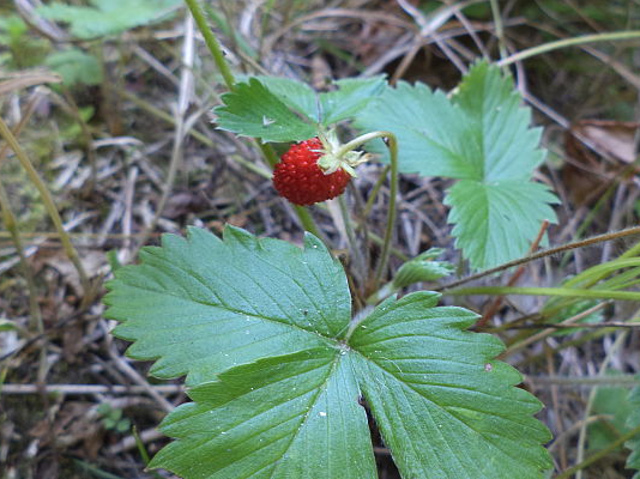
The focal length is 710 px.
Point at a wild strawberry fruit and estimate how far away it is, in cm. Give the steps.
Position in the image: (308, 175)
Opposite edges: (276, 165), (346, 186)
Apparent span = sqrt((346 - 276)^2 + (186 - 165)^2) = 73 px
True span ≈ 1.0 cm
Distance from the camera = focal length * true span / apparent span = 710 * 1.0 / 73 = 9.7 cm
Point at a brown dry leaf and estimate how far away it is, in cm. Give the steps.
Position in the image: (596, 156)
Opposite edges: (571, 195), (621, 121)
Apparent span = sqrt((621 - 571)^2 + (195 - 121)^2) = 89 px
True span ≈ 2.1 cm
Distance from the camera = focal length * true span / apparent span = 710 * 2.1 / 89 = 16.8 cm
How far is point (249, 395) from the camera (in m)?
0.09
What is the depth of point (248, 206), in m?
0.15
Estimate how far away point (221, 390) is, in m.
0.09
